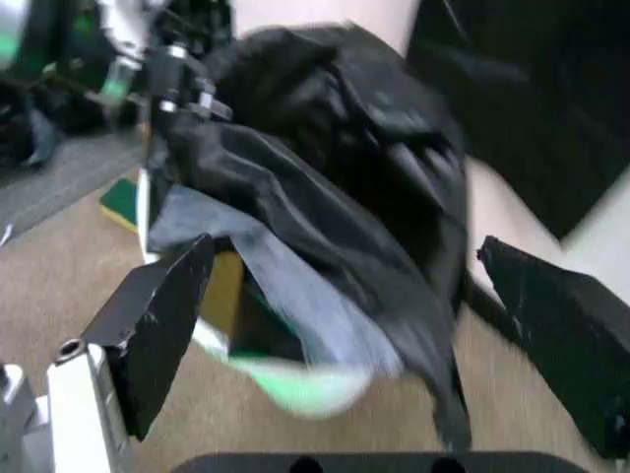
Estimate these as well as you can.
Input: What's the camera depth reading for the surface at (58, 188) (centimetres)? Round it. Reply in plain English.
Output: I'd estimate 64 cm.
Input: Which lies at a shorter distance from the camera: the surface at (31, 253) or the surface at (476, 54)? Reply in plain English.
Output: Closer: the surface at (476, 54)
Input: how far away is the surface at (224, 393) from the camera in this shot
Use centimetres. Round it. Reply in plain English.
Output: I'd say 49 cm.
Input: How far is the surface at (89, 220) from me, looking through this camera (centimetres)? Round it. Reply in plain English.
Output: It's about 62 cm away.
Input: How far apart are the surface at (599, 206) and the surface at (224, 393) in real space, point to point (centimetres)? Round it. Reply in plain English.
Output: I'd say 54 cm.
Input: How distant is the surface at (58, 188) from the surface at (476, 54) (centimetres)? Round it. Reply in plain English.
Output: ~77 cm
Input: Please tell me the depth of the surface at (446, 65) as seen from the camera. Use centimetres. Round it. Reply in plain English.
Output: It's roughly 44 cm from the lens.
Input: Can you tell how far the surface at (599, 206) is from the camera (centimetres)? Round it. Reply in plain English.
Output: 38 cm, roughly.
